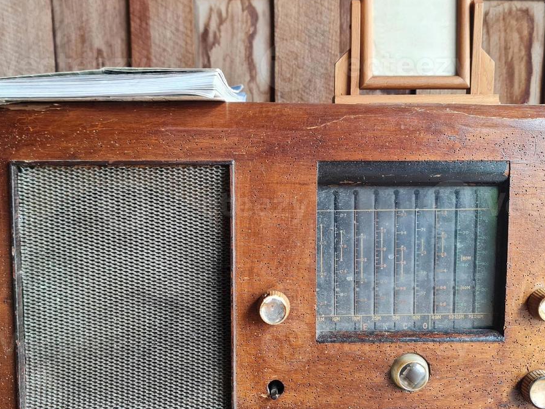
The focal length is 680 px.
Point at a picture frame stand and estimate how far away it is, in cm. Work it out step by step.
Pixel: (471, 97)
Endpoints: (334, 73), (493, 71)
Size in the image = sqrt((493 - 334)^2 + (73 - 71)^2) = 159 px
True size: about 14.0 cm
Distance from the camera = focal length * true size / size in the image = 680 * 14.0 / 159 = 59.9 cm
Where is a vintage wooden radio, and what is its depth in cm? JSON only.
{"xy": [300, 293], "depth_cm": 54.1}
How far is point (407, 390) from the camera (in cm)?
53.7
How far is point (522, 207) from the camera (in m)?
0.54
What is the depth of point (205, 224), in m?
0.54
